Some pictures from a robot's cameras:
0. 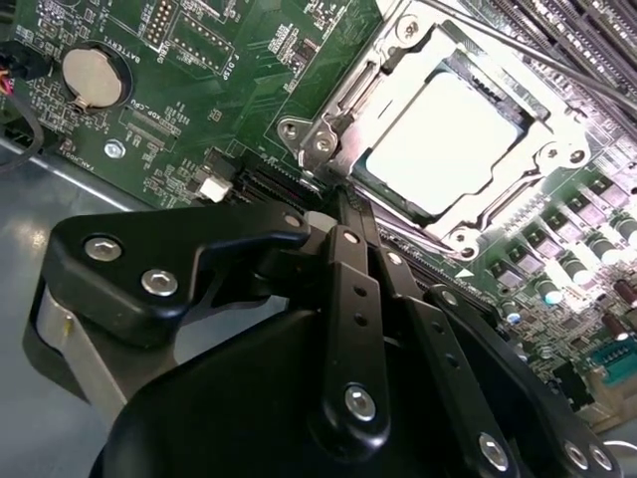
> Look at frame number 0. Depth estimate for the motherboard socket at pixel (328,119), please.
The camera's distance to the motherboard socket at pixel (328,119) comes out to 14.1 cm.
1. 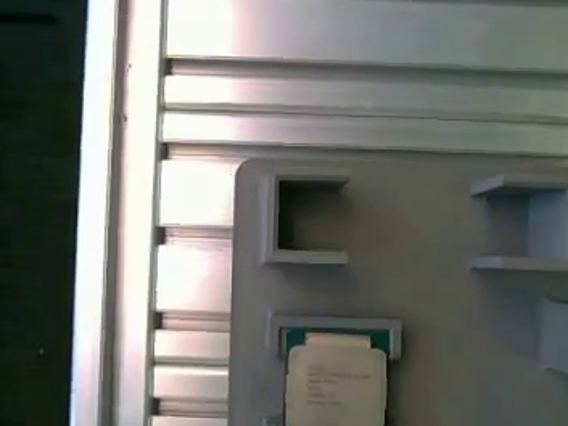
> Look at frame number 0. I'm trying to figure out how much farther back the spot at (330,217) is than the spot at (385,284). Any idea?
Depth-wise, the spot at (330,217) exceeds the spot at (385,284) by 2.8 cm.
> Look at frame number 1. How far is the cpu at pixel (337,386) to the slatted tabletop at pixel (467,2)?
Measured in 3D, the distance from the cpu at pixel (337,386) to the slatted tabletop at pixel (467,2) is 18.9 cm.
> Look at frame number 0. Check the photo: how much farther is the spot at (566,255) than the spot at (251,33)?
The spot at (566,255) sits deeper in the scene than the spot at (251,33), by 4.5 cm.
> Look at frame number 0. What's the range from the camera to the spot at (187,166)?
The spot at (187,166) sits 15.9 cm from the camera.
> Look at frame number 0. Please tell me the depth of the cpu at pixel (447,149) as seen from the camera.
Relative to the camera, the cpu at pixel (447,149) sits at a depth of 14.2 cm.
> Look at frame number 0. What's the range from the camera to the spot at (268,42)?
The depth of the spot at (268,42) is 13.2 cm.
